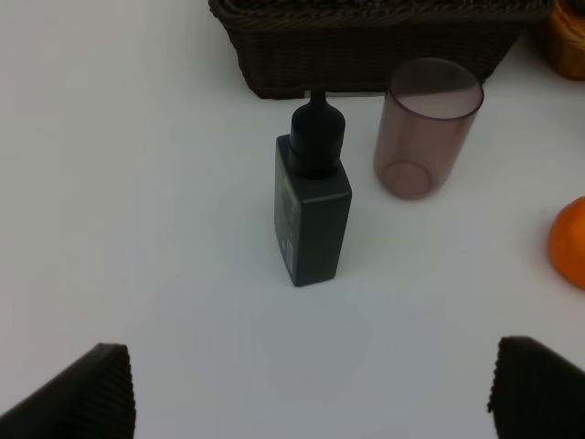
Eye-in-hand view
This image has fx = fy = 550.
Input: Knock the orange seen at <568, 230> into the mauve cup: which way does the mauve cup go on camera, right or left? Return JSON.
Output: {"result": "left"}
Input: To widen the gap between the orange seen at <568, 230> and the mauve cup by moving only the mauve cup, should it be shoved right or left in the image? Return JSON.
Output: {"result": "left"}
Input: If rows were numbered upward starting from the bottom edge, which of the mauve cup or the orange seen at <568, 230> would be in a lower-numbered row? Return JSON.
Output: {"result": "the orange"}
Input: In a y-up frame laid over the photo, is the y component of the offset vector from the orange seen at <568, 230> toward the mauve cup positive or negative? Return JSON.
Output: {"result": "positive"}
